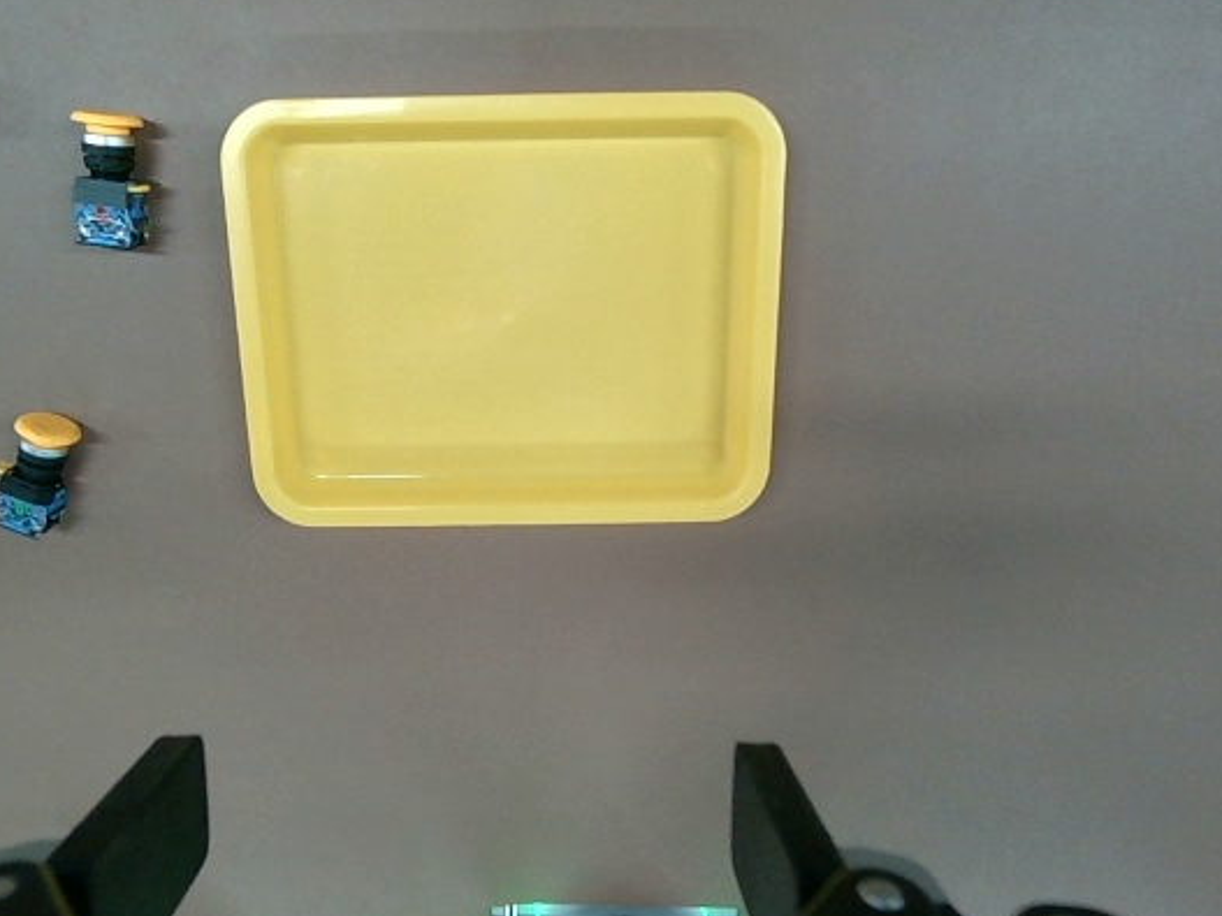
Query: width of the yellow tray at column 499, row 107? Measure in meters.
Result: About 0.336 m
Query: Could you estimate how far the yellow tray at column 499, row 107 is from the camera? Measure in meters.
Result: About 0.530 m
